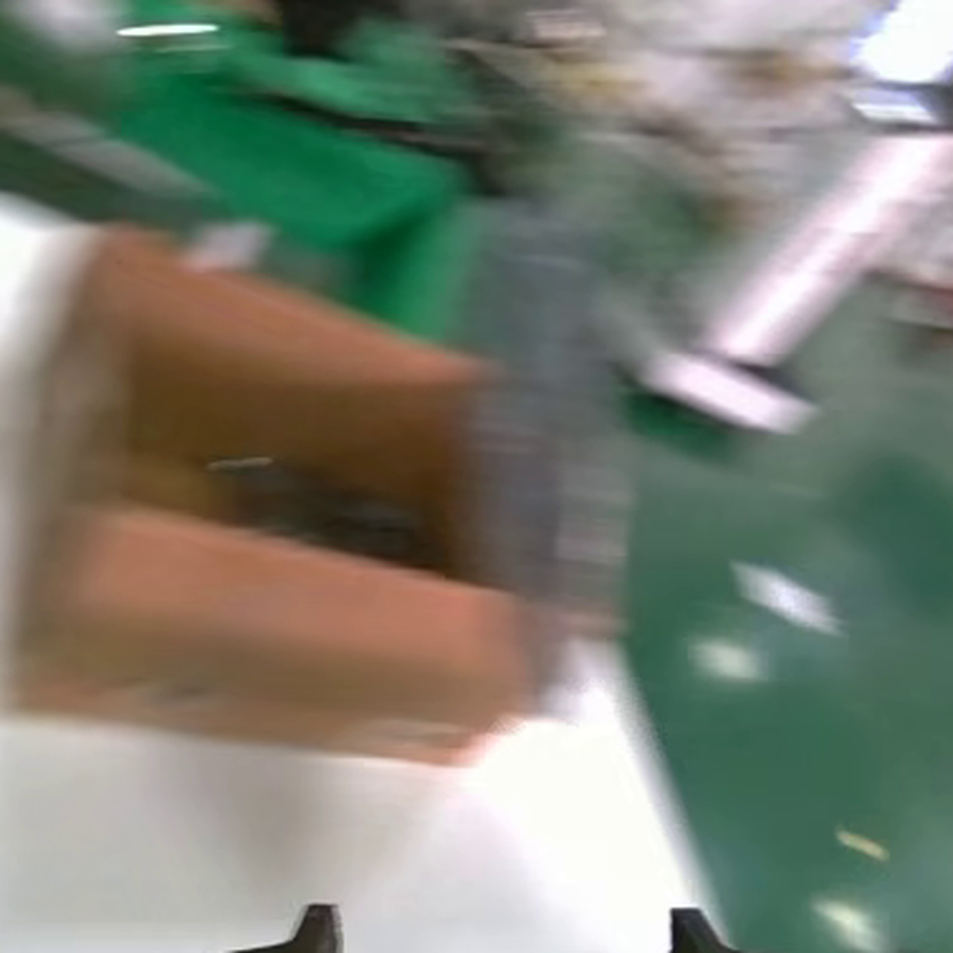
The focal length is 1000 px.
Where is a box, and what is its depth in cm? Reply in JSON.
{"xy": [168, 613], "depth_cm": 49.8}
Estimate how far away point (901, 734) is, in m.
2.818
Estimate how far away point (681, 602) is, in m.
2.595
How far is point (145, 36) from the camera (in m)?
1.284
